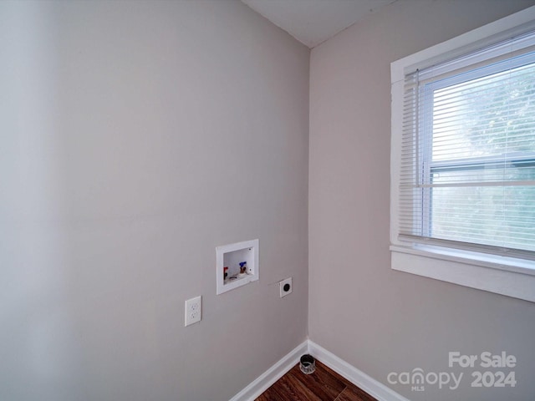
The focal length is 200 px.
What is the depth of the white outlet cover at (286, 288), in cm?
149.8
